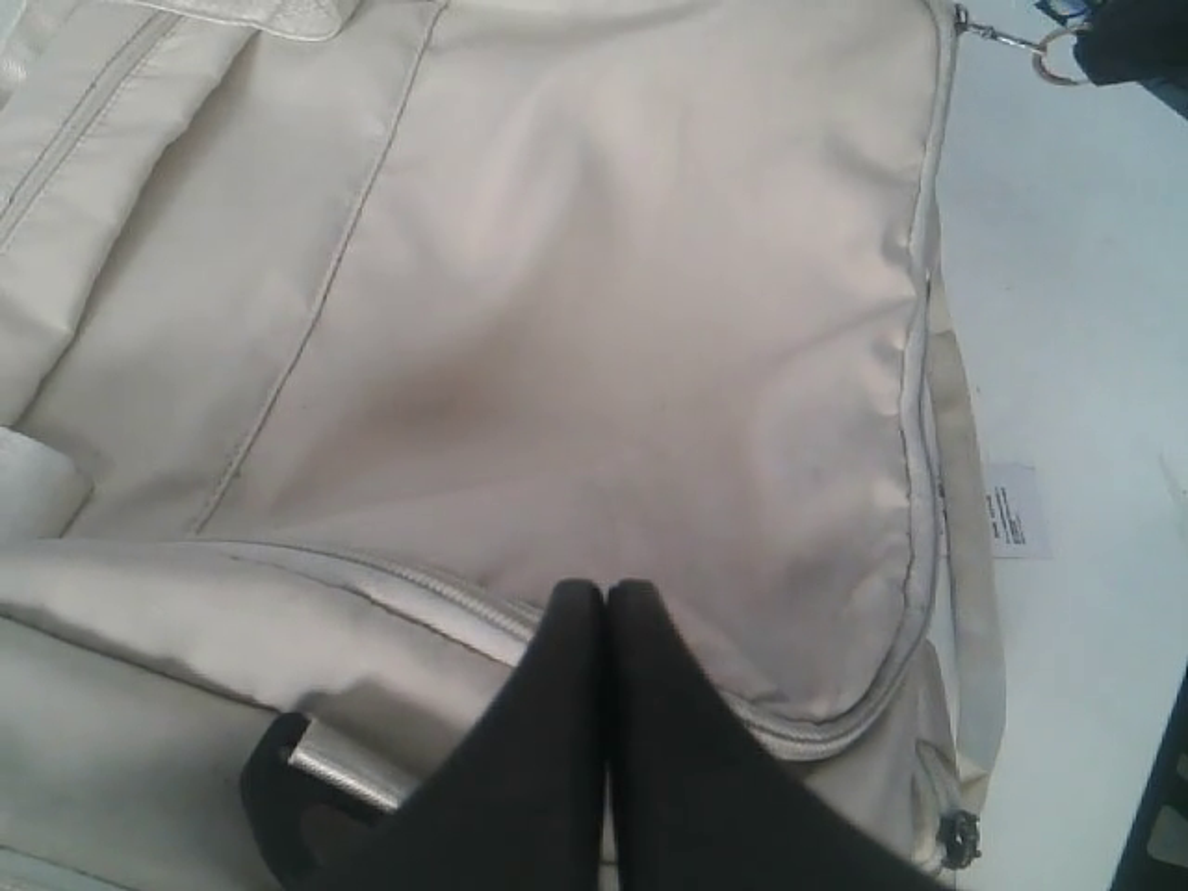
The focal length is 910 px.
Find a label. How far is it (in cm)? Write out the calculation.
Pixel: (1012, 490)
Edge pixels: (1010, 464), (1022, 558)
Size in pixels = √((1022 − 1010)² + (558 − 464)²) = 95 px
True size ≈ 5.1 cm
Depth = focal length × true size / size in pixels = 910 × 5.1 / 95 = 48.9 cm
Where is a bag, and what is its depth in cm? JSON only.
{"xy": [401, 297], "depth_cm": 32.2}
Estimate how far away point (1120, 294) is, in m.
0.571
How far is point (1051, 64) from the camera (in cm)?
67.4
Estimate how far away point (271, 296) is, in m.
0.307
